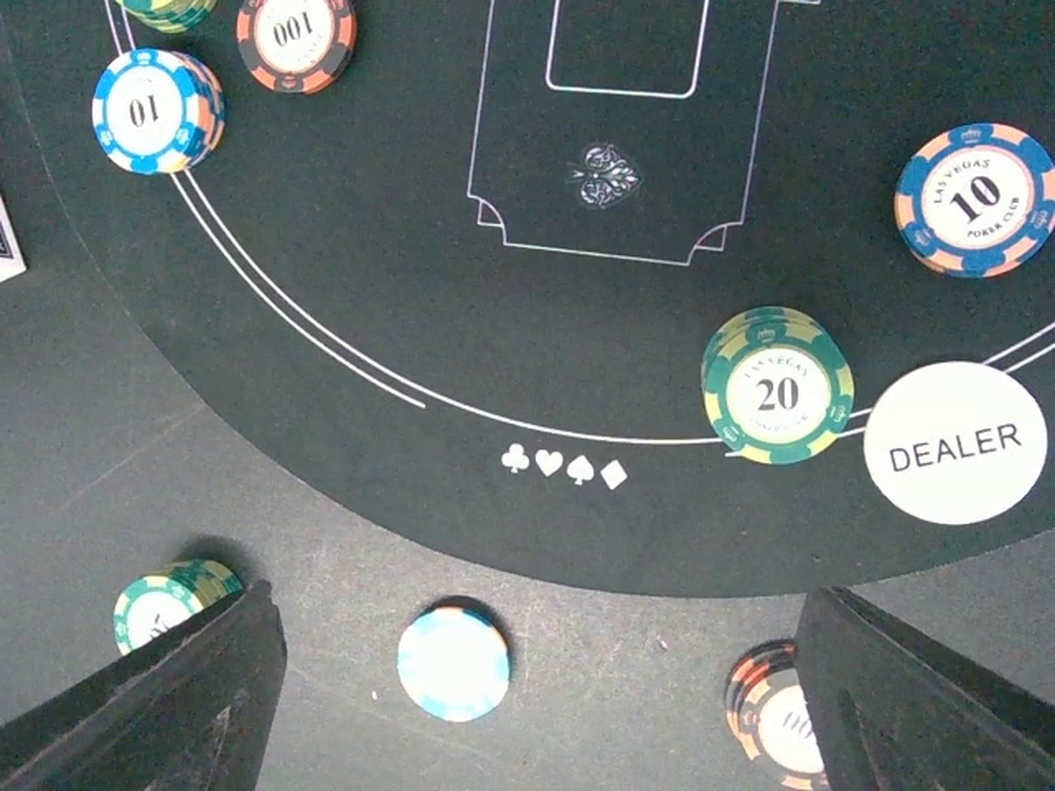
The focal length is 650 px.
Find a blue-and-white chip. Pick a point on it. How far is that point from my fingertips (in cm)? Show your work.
Where the fingertips would meet: at (539, 622), depth ≈ 9.6 cm
Blue-and-white chip: at (452, 650), depth ≈ 22.0 cm
Forward = object depth - fingertip depth = 22.0 - 9.6 = 12.4 cm
Right of the fingertips ≈ -2.6 cm
Down from the fingertips ≈ 5.3 cm
Straight-line distance = √(forward² + right² + down²) = √(12.4² + (-2.6)² + 5.3²) = 13.7 cm
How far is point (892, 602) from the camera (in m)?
0.197
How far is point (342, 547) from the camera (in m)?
0.232
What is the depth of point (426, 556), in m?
0.226
